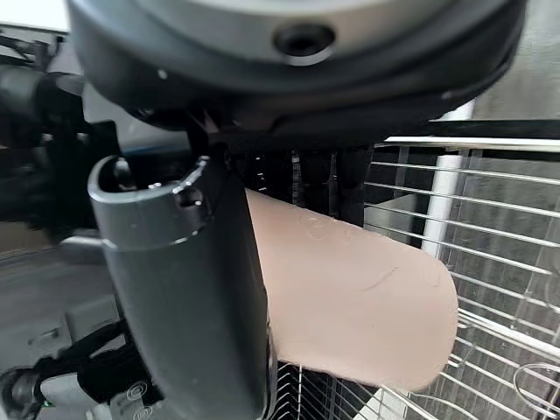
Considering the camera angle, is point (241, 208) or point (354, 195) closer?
point (241, 208)

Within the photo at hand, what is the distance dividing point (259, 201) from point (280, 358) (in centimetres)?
6.7

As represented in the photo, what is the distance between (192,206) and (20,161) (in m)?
0.126

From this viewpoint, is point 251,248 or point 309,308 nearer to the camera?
point 251,248

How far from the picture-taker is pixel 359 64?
0.045 meters

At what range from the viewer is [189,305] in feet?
0.188

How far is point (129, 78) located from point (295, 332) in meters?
0.101

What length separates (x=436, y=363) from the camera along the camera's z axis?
12.1 cm

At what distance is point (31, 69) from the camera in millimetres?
116

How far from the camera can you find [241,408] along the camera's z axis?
0.232 feet

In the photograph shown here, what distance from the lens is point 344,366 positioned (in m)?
0.117

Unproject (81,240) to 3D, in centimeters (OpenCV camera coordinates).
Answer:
(-10.2, 1.0, 13.6)

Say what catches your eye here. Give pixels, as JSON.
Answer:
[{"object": "cup", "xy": [351, 298]}]

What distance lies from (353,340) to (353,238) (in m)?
0.045

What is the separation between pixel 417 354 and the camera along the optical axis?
121mm

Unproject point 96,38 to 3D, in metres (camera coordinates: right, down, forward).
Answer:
(-0.030, -0.029, 0.042)

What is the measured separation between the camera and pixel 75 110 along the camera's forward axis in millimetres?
128
